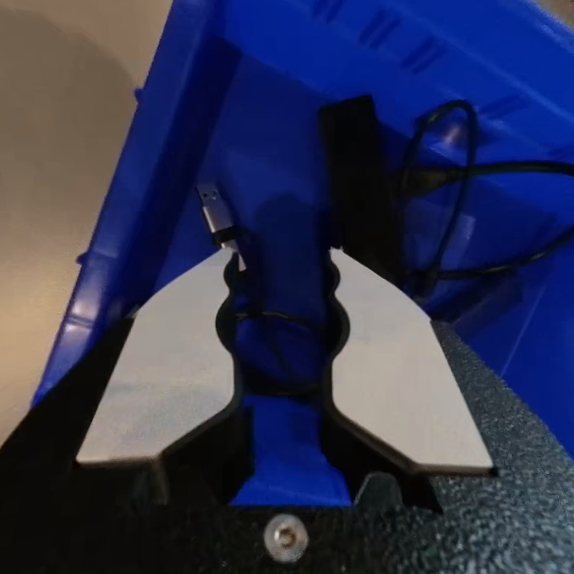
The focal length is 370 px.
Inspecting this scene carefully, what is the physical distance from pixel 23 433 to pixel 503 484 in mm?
83

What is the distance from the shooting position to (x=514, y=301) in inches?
9.87

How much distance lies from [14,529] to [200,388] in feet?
0.112

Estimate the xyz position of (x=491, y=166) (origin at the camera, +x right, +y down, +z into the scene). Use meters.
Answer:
(0.104, -0.061, 0.189)

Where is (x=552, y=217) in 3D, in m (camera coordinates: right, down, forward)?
(0.182, -0.048, 0.256)

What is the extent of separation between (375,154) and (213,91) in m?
0.093

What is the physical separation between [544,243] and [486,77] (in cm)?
15.4

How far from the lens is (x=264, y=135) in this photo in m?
0.209

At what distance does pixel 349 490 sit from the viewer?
178 mm

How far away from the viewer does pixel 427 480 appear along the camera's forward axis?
62 millimetres

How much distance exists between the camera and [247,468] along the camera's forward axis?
0.542ft

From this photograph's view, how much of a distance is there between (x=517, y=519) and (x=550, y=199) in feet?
0.793

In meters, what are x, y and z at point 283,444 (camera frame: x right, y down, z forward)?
(-0.002, 0.084, 0.198)

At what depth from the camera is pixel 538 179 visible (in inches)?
8.60

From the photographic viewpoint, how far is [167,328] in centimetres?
9.0

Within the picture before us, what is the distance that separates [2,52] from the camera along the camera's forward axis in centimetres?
17.7

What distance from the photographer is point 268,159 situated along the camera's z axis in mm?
212
